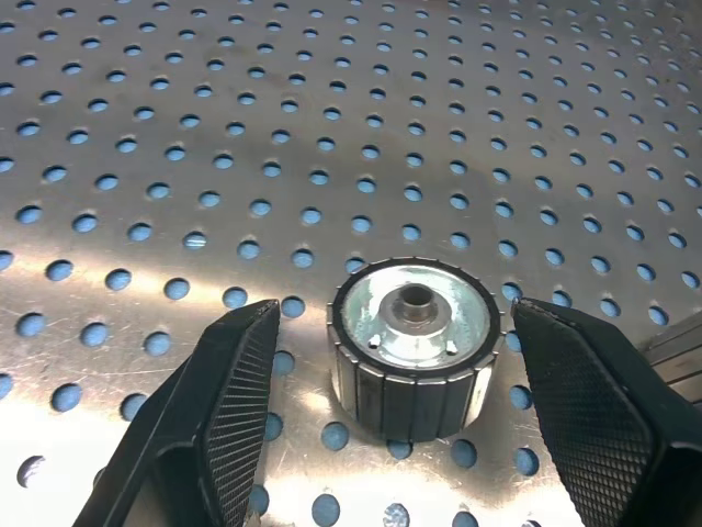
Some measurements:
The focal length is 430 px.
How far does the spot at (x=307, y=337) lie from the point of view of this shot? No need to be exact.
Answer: Roughly 12cm from the viewpoint.
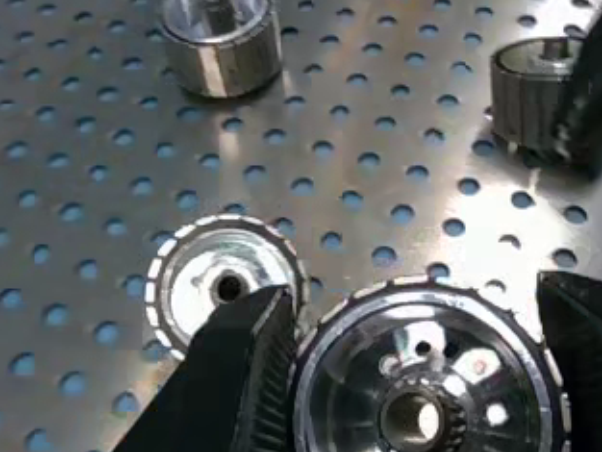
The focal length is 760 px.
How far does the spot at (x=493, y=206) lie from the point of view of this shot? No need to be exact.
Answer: Roughly 22cm from the viewpoint.
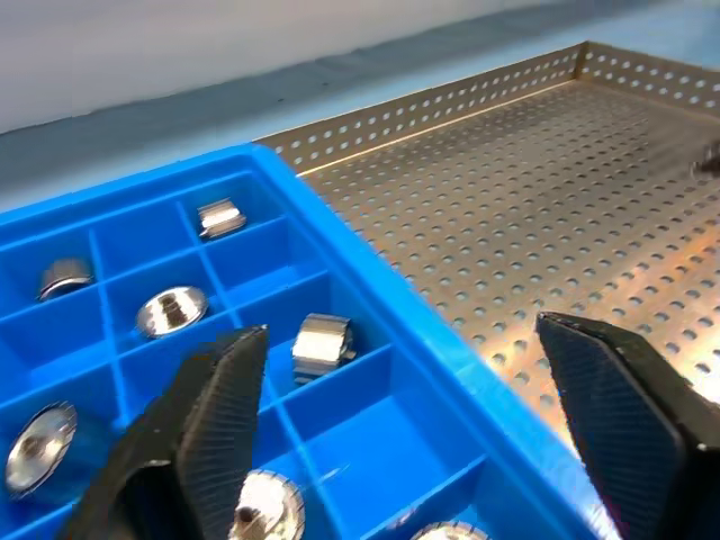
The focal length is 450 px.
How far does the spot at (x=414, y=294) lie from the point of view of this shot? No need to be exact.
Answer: Roughly 18cm from the viewpoint.
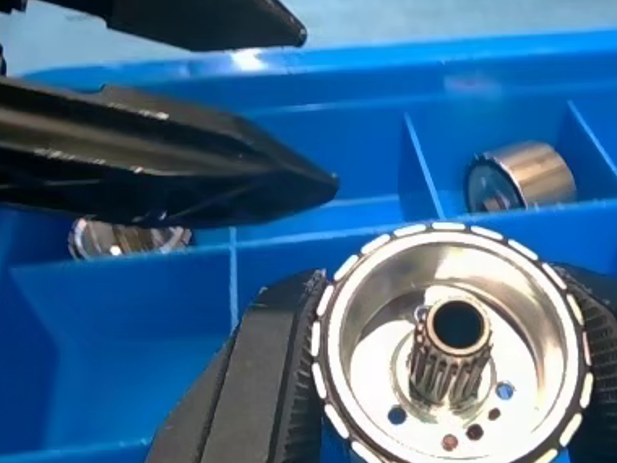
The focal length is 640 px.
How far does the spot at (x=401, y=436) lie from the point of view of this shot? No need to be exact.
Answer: Roughly 8cm from the viewpoint.
